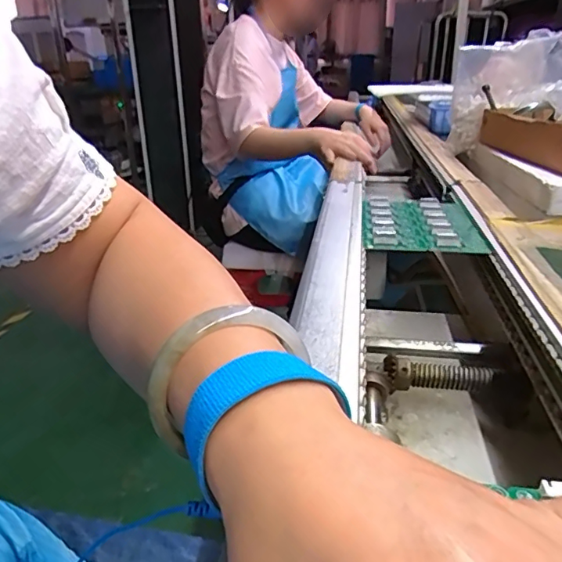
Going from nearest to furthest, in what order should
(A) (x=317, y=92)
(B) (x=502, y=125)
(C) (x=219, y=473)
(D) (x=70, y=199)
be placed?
1. (C) (x=219, y=473)
2. (D) (x=70, y=199)
3. (B) (x=502, y=125)
4. (A) (x=317, y=92)

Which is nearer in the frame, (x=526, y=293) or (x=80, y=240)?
(x=80, y=240)

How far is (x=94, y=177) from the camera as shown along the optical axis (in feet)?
0.91

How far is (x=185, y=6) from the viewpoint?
243.9 cm

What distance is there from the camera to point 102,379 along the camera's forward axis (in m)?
1.42

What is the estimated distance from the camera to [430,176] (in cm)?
104.2

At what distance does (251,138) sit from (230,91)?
167 millimetres

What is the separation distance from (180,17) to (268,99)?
1.30m

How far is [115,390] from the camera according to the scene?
1412mm

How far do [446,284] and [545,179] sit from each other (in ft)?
1.82

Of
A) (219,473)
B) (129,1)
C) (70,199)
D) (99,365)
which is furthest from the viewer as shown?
(129,1)

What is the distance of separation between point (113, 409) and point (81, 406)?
0.08 meters

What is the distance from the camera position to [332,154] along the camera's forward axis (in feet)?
3.39

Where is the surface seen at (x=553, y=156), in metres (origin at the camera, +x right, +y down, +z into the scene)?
(0.358, -0.164, 0.670)

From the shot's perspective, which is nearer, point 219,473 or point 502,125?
point 219,473

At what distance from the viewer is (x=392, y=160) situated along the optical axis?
1932 mm

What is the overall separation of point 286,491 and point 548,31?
116.8 centimetres

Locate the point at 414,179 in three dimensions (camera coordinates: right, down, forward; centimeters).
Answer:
(33.6, -25.5, 128.3)

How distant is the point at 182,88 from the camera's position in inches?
95.36

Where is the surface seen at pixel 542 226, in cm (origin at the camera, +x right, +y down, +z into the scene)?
(29.2, -6.1, 56.8)

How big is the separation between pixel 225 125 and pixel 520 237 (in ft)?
3.19

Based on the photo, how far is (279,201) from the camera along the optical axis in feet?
4.80

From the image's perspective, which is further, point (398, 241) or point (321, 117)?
point (321, 117)
